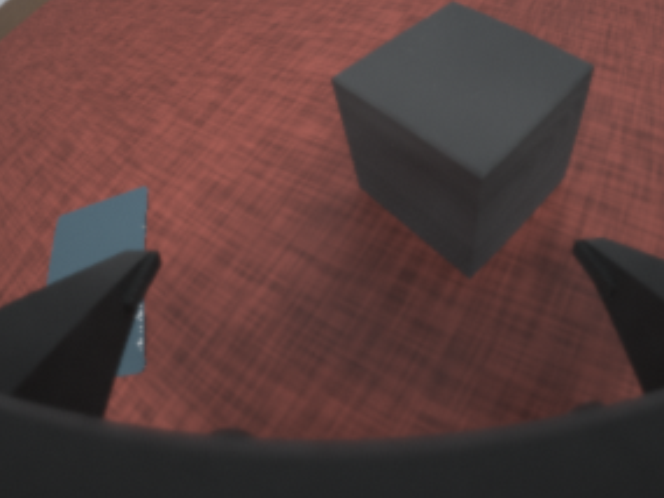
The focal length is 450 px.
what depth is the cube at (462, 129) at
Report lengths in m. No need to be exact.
I'd say 0.10 m.
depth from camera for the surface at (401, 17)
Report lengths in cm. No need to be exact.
21 cm.
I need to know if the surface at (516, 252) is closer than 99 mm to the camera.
no
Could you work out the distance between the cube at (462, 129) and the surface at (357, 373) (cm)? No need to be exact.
It comes to 8 cm.
